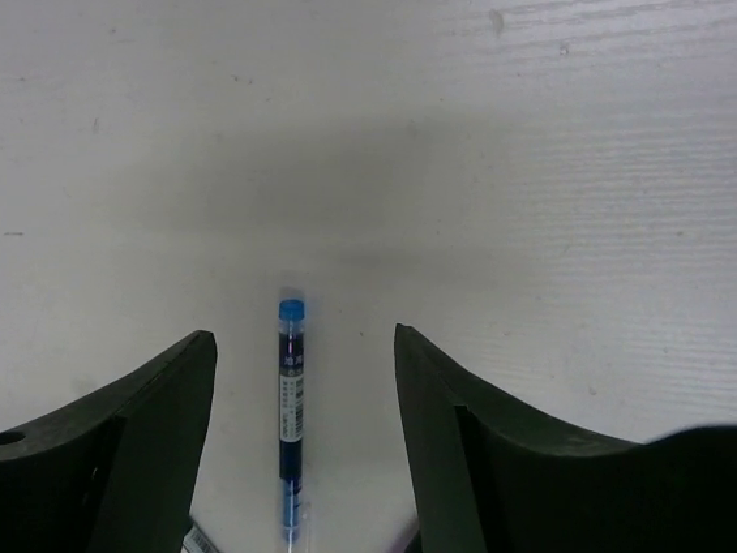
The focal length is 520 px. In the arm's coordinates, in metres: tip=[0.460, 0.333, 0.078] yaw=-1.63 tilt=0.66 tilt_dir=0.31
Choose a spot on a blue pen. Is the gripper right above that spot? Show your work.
Blue pen: at (290, 406)
Spot straight below the gripper: (340, 295)
Offset right in the picture ≈ -0.020 m
Offset up in the picture ≈ -0.046 m
Picture right, in the arm's axes = (cos(yaw), sin(yaw)) = (cos(-1.63), sin(-1.63)) = (-0.059, -0.998)
Picture up, in the arm's axes = (-sin(yaw), cos(yaw)) = (0.998, -0.059)
Move = offset right * picture right + offset up * picture up = -0.020 * (-0.059, -0.998) + (-0.046) * (0.998, -0.059) = (-0.045, 0.023) m
New position = tip + move = (0.460, 0.333) + (-0.045, 0.023) = (0.415, 0.356) m
Distance to move = sqrt((-0.045)^2 + 0.023^2) = 0.051 m
Lined up (within 0.02 m)? 0.051 >= 0.02, so no
